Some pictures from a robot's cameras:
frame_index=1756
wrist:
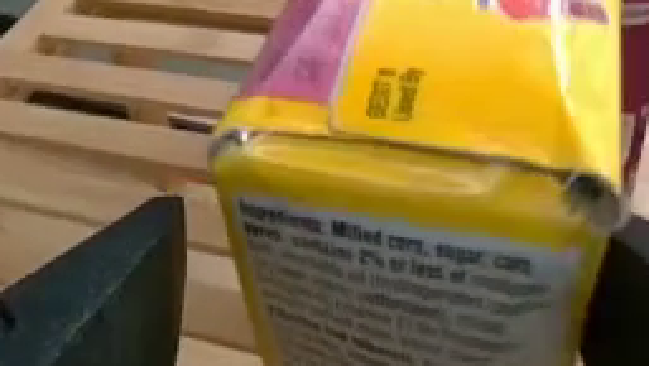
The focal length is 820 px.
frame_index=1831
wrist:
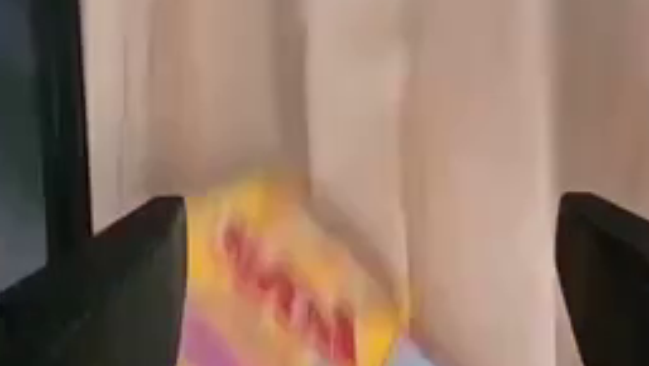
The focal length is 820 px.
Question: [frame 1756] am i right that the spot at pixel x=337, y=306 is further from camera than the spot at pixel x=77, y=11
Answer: no

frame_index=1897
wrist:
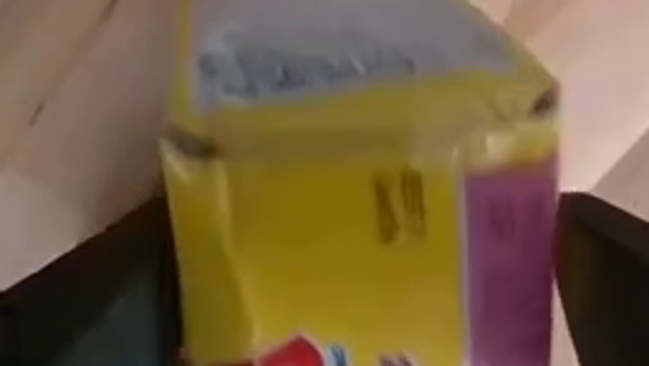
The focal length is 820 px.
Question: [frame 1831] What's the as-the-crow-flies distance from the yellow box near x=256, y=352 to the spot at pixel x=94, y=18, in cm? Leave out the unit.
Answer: 18.2

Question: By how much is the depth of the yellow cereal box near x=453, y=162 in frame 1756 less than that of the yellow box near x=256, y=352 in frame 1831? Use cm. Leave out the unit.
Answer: 13.1

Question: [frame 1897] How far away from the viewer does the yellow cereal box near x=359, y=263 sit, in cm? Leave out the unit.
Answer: 8.4

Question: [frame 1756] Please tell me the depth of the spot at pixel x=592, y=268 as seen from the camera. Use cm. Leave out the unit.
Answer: 8.6

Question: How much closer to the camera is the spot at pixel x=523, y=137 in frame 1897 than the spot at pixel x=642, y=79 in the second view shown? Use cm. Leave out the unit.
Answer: 20.0

